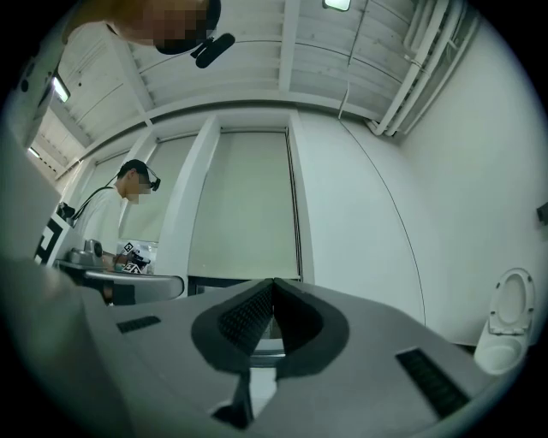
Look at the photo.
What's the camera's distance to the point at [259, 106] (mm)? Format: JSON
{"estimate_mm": 1149}

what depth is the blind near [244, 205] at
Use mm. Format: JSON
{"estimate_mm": 916}

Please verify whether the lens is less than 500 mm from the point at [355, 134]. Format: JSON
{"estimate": false}

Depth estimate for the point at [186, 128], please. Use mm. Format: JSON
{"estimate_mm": 1145}

